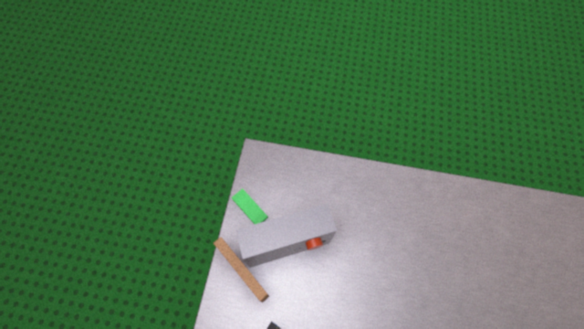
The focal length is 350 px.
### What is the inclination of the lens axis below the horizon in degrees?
about 67 degrees

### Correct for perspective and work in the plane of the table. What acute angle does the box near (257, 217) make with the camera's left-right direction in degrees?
about 47 degrees

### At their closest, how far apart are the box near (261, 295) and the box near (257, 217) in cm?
about 7.5 cm

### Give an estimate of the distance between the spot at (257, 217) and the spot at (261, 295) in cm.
about 18.9 cm

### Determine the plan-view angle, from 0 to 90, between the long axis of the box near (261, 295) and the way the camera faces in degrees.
about 44 degrees

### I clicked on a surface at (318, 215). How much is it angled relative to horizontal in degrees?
about 0 degrees

